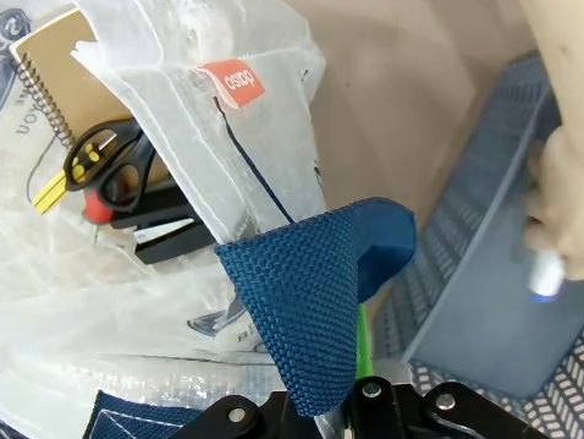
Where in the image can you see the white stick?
(541, 278)

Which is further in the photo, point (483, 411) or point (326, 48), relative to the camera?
point (326, 48)

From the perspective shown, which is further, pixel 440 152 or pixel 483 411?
pixel 440 152

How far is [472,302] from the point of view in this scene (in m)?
0.367

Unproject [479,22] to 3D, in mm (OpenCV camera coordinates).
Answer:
(154, -164, 320)

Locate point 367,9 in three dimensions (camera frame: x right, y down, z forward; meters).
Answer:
(0.060, -0.170, 0.327)

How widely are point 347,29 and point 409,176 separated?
12.9 centimetres

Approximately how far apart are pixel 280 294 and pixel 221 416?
0.033m

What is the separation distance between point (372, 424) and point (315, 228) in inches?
1.83

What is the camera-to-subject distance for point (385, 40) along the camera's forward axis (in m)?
0.331

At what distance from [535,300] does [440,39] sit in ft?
0.806

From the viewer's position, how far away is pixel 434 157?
347 millimetres

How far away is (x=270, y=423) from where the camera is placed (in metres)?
0.097

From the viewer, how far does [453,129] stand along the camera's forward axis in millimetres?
341

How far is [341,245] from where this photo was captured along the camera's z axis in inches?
4.16

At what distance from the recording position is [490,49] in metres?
0.323

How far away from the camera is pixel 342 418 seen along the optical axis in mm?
99
